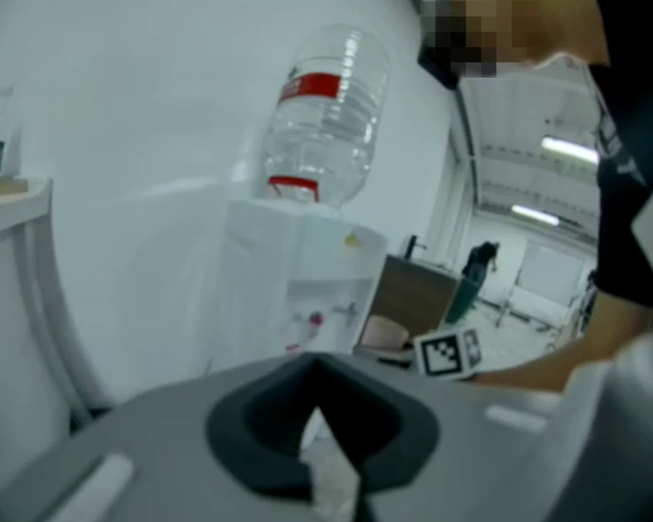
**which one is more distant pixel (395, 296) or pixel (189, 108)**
pixel (395, 296)

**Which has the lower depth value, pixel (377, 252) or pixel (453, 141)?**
pixel (377, 252)

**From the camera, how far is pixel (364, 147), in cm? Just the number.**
35.9

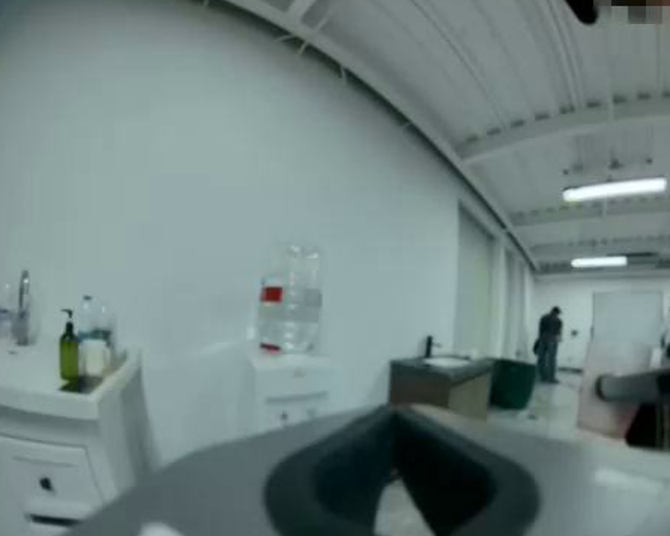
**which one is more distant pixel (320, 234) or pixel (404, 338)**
pixel (404, 338)

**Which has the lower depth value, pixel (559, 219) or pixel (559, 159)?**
pixel (559, 159)

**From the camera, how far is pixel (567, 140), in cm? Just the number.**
145.9

